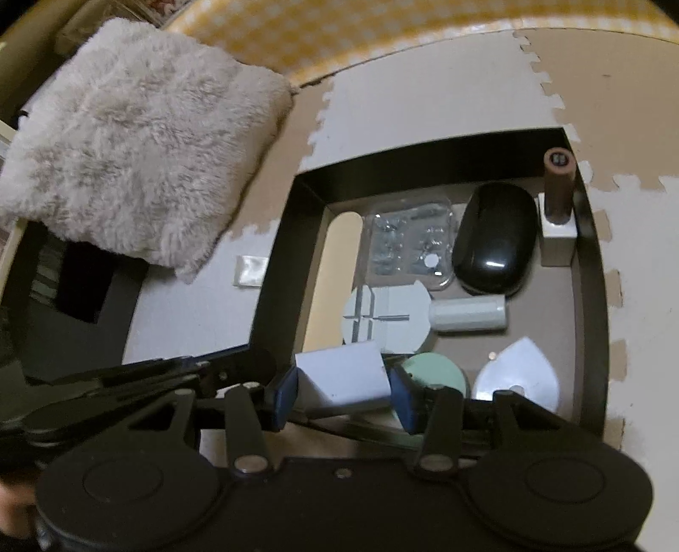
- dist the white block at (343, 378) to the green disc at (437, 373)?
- 7.2 cm
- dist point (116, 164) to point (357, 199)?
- 28.3 cm
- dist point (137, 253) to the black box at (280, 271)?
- 25.2 cm
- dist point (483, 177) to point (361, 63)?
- 34.5 cm
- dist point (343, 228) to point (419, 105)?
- 17.8 cm
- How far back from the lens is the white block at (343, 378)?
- 13.4 cm
